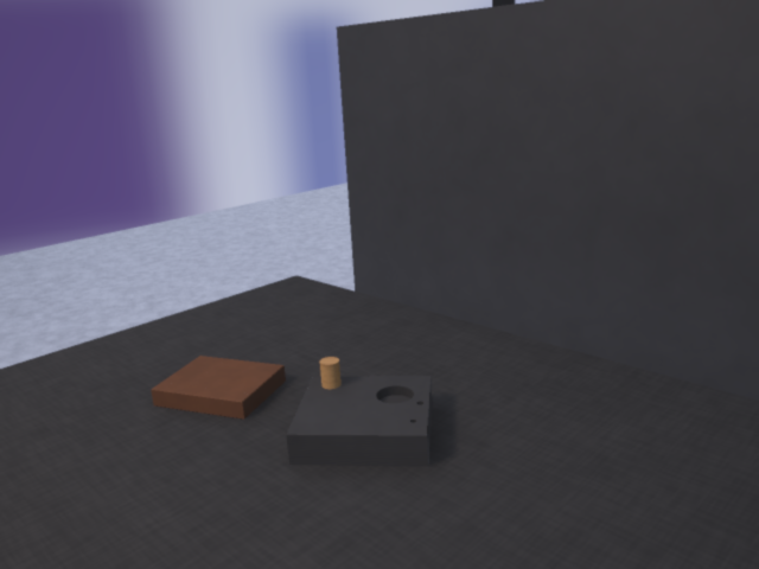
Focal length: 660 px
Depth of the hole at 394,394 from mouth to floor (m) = 0.011
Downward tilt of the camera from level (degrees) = 18
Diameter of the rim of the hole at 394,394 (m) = 0.039
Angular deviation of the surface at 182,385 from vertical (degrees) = 90
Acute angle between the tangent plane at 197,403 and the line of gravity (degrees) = 0
